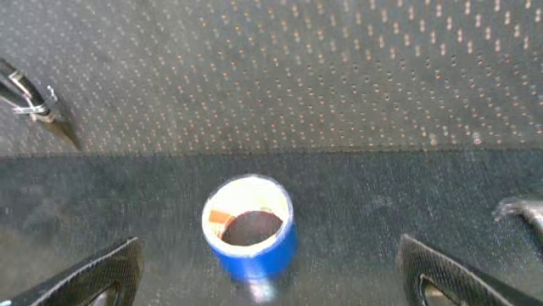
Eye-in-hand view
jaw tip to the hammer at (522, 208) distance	0.286 m.
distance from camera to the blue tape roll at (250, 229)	0.283 m.
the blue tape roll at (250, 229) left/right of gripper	Left.
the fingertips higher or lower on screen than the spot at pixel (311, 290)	Higher.
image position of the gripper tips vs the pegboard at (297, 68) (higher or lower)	Lower.
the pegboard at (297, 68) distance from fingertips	0.259 m.
